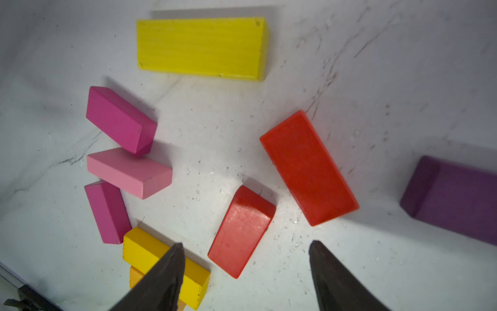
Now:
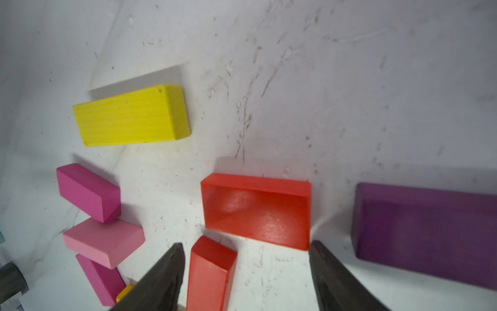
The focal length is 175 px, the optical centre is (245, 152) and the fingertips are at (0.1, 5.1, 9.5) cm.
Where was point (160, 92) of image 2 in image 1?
[257, 25]
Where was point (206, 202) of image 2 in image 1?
[265, 151]
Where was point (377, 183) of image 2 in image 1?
[441, 158]
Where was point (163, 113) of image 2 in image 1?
[253, 47]
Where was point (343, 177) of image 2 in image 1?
[409, 148]
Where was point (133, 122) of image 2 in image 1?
[211, 52]
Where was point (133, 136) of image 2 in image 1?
[206, 66]
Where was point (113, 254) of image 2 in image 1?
[145, 185]
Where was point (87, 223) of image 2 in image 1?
[113, 151]
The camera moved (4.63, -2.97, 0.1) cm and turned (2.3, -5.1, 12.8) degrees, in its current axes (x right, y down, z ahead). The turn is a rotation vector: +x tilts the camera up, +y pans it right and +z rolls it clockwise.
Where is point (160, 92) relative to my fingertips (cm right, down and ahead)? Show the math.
Same point in image 1: (257, 25)
Lens distortion: small
Without the rotation = (257, 25) rotated by (-2.3, 5.1, -12.8) degrees = (245, 34)
Disparity in x = 245 - 160 = 85 px
Pixels from centre = 245 - 245 = 0 px
Depth = (focal length * move right - pixels from centre * move ahead) / disparity = (175 * 4.63 - 0 * 0.1) / 85 = (810.25 - 0) / 85 = 810.25 / 85 = 9.5 cm
Right of the camera ~ -4.6 cm
Down from the camera ~ -3.0 cm
From the fingertips = (right, down, depth) - fingertips = (-4.6, -3.0, 9.5) - (0.1, 5.1, 9.5) = (-4.7, -8.1, 0.0) cm
Is that point where the fingertips would close? no
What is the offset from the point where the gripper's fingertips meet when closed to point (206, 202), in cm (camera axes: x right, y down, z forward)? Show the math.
Same point in image 1: (265, 151)
Lens distortion: small
Without the rotation = (265, 151) rotated by (-2.3, 5.1, -12.8) degrees = (281, 152)
Disparity in x = 281 - 206 = 75 px
Pixels from centre = 281 - 245 = 36 px
Depth = (focal length * move right - pixels from centre * move ahead) / disparity = (175 * 4.63 - 36 * 0.1) / 75 = (810.25 - 3.6) / 75 = 806.65 / 75 = 10.8 cm
Right of the camera ~ -2.4 cm
Down from the camera ~ 2.9 cm
From the fingertips = (right, down, depth) - fingertips = (-2.4, 2.9, 10.8) - (0.1, 5.1, 9.5) = (-2.5, -2.2, 1.3) cm
Is that point where the fingertips would close? no
